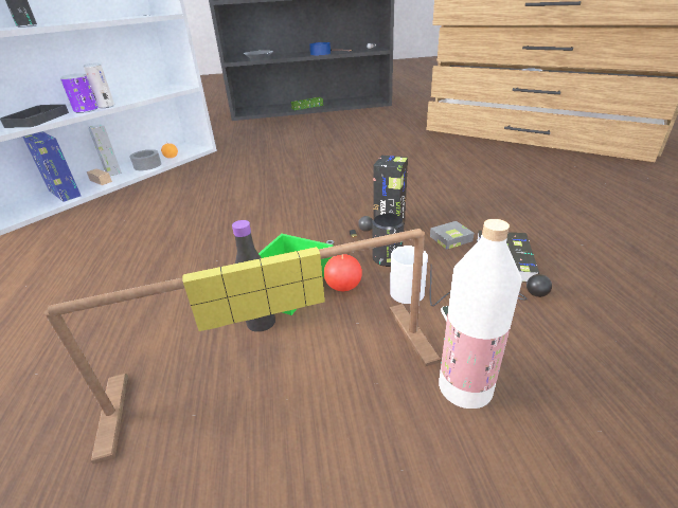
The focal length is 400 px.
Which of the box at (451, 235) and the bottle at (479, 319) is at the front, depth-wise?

the bottle

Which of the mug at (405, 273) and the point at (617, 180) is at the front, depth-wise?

the mug at (405, 273)

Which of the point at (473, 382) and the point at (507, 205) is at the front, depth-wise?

the point at (473, 382)

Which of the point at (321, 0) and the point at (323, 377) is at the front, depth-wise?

the point at (323, 377)

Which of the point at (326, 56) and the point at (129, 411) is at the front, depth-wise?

the point at (129, 411)

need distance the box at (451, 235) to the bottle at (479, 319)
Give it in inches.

approx. 20.4 in

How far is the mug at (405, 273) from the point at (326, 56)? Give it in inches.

approx. 64.9 in

